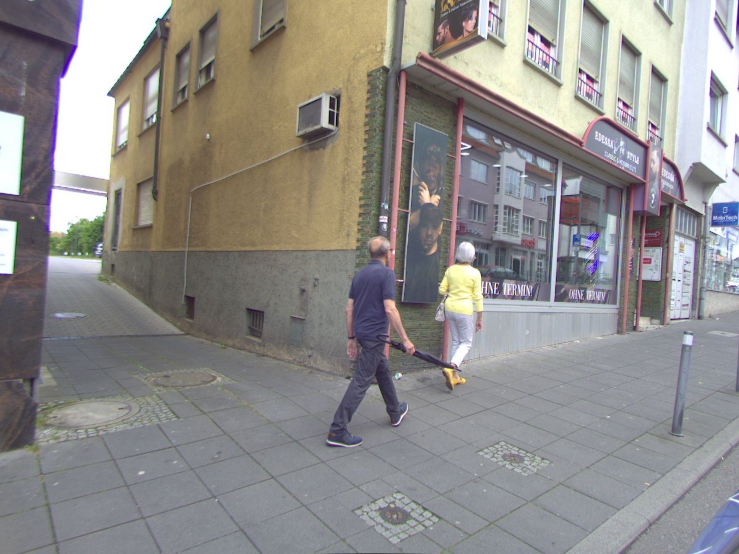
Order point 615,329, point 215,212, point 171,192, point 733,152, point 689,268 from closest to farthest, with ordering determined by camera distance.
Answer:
point 215,212, point 615,329, point 171,192, point 689,268, point 733,152

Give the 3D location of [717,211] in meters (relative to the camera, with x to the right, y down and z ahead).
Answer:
(10.49, -1.91, 13.66)

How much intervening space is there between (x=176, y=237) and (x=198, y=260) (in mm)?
1626

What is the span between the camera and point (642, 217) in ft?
34.3

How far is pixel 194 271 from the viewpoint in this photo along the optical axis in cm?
975

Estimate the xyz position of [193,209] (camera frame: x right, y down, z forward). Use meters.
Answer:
(-3.83, -1.41, 9.99)

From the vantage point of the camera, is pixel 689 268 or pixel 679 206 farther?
pixel 689 268

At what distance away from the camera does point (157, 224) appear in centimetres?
1204

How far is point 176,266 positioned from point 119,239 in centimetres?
616

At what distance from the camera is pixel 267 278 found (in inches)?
284

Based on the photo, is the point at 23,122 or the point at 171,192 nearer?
the point at 23,122

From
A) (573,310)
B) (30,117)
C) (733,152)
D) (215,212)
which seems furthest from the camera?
(733,152)

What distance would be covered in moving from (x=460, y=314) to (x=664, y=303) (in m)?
9.03

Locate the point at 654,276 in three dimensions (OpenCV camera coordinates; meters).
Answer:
(7.29, 0.00, 11.66)

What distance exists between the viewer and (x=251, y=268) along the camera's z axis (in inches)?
301

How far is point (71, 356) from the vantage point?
6.35 metres

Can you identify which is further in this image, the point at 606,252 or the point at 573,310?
the point at 606,252

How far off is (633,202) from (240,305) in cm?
838

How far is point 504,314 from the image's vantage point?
702 centimetres

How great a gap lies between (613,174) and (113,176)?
1617cm

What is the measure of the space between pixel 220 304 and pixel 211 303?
416 mm

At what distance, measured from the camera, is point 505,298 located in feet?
23.0

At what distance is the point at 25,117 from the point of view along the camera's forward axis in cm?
324
